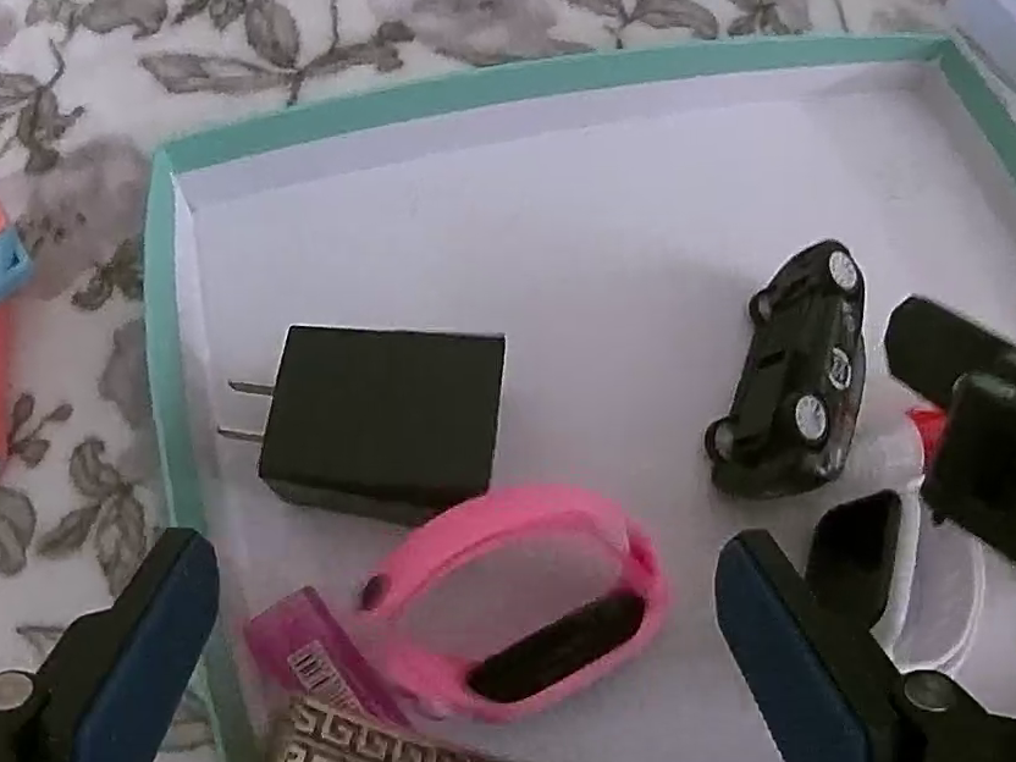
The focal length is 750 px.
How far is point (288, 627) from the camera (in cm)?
15.7
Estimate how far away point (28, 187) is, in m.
0.220
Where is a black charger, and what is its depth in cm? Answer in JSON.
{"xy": [380, 419], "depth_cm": 16.0}
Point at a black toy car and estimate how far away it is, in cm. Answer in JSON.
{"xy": [794, 414], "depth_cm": 15.6}
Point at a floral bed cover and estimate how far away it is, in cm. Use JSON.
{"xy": [27, 22], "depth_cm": 25.7}
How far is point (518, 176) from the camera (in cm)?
22.3
